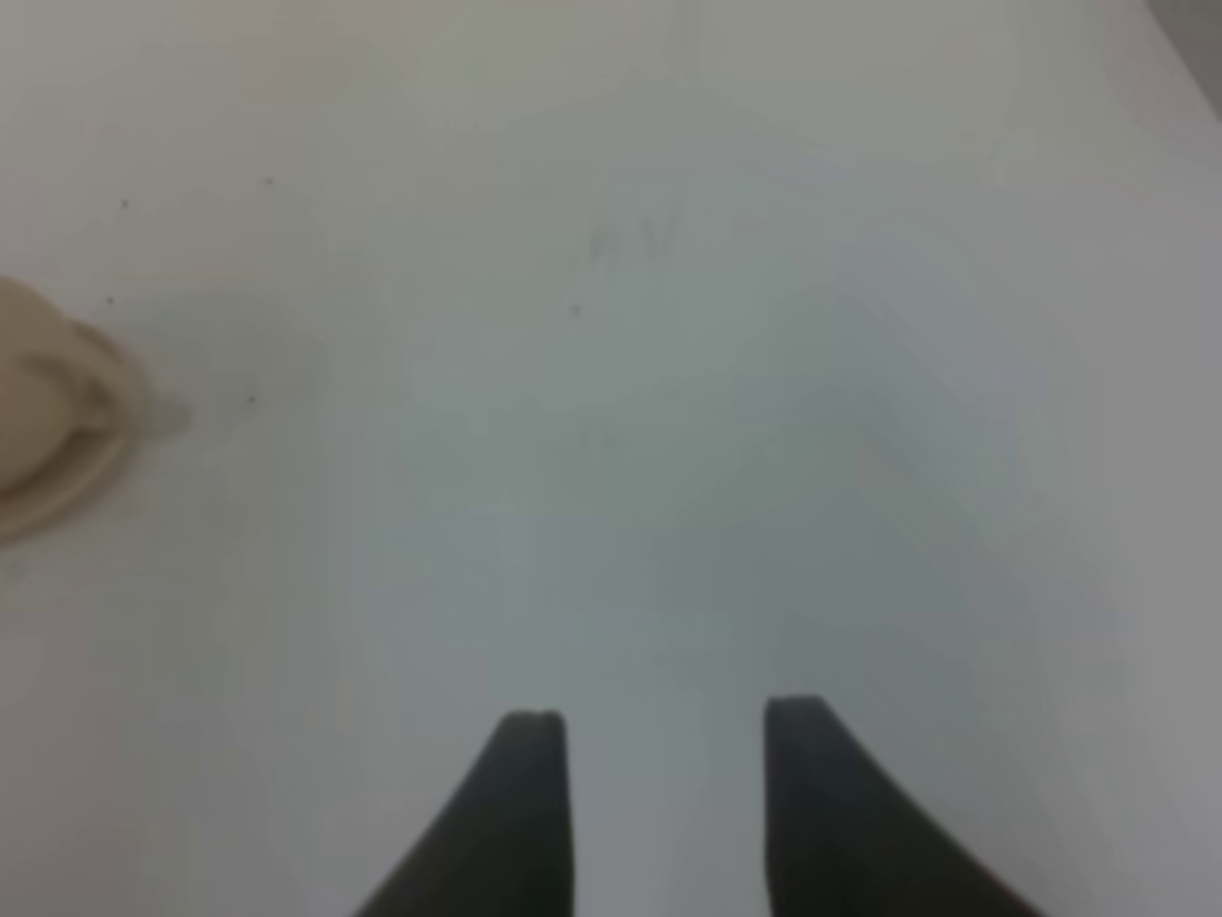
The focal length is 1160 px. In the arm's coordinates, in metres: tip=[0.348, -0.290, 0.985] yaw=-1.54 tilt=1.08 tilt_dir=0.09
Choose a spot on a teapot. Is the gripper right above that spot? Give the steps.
Teapot: pixel (41, 402)
Going straight down, the gripper lands: below the picture
Gap right in the picture: about -0.216 m
Gap up in the picture: about 0.229 m
Picture right, in the arm's axes = (cos(yaw), sin(yaw)) = (cos(-1.54), sin(-1.54)) = (0.031, -1.000)
Picture up, in the arm's axes = (-sin(yaw), cos(yaw)) = (1.000, 0.031)
Move = gap right * picture right + gap up * picture up = -0.216 * (0.031, -1.000) + 0.229 * (1.000, 0.031) = (0.222, 0.223) m
Goal = tip + move = (0.348, -0.290) + (0.222, 0.223) = (0.570, -0.067) m
Length of the move = sqrt(0.222^2 + 0.223^2) = 0.315 m
Lined up (within 0.02 m)? 0.315 >= 0.02, so no
